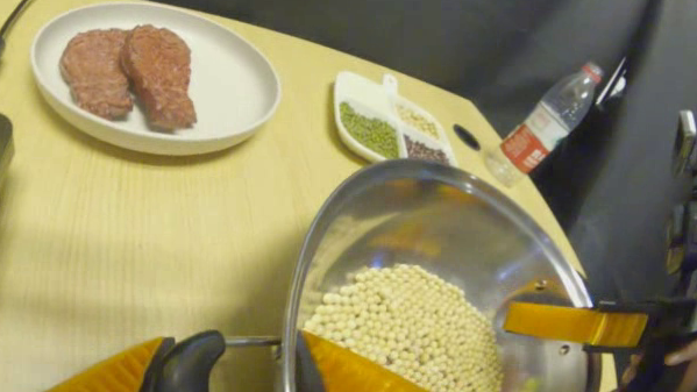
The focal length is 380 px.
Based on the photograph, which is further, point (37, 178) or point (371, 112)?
point (371, 112)

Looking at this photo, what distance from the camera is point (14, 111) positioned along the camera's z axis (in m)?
0.167

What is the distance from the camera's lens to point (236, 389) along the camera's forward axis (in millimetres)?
161

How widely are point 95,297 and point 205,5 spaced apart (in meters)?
0.428

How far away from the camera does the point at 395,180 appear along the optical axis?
237mm

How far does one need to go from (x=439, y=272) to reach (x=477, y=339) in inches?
2.94

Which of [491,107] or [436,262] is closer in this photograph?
[436,262]

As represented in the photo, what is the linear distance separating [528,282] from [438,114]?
362 mm

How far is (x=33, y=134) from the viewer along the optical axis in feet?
0.557

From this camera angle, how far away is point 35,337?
0.373ft

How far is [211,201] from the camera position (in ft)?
0.751

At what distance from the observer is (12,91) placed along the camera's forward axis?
0.173 metres

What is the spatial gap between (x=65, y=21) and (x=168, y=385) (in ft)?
1.058

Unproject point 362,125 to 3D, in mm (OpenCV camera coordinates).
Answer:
(16, -81, 376)

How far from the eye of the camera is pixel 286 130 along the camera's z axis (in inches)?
12.74

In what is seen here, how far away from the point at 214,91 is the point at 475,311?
0.311 metres

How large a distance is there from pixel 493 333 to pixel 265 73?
334 mm

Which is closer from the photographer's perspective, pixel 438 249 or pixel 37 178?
pixel 37 178

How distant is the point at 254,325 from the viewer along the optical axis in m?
0.193

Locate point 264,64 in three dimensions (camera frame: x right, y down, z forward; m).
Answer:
(-0.073, -0.139, 0.319)

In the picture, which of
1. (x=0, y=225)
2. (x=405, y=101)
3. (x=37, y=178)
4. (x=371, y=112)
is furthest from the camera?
(x=405, y=101)

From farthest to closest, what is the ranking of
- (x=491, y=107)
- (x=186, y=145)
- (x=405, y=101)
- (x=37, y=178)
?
(x=491, y=107) > (x=405, y=101) > (x=186, y=145) > (x=37, y=178)

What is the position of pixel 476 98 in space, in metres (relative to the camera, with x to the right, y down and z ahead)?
(0.290, -0.224, 0.753)
